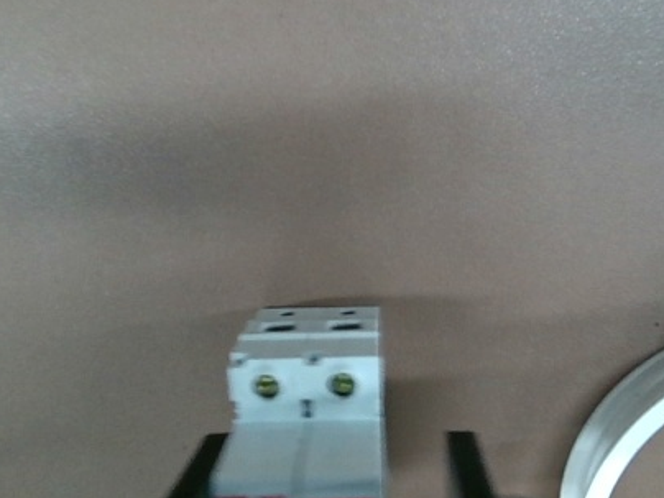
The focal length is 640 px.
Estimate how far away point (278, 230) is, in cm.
18.6
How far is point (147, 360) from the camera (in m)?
0.196
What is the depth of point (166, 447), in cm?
20.2
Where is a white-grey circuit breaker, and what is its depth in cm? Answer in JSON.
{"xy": [303, 467], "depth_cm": 13.7}
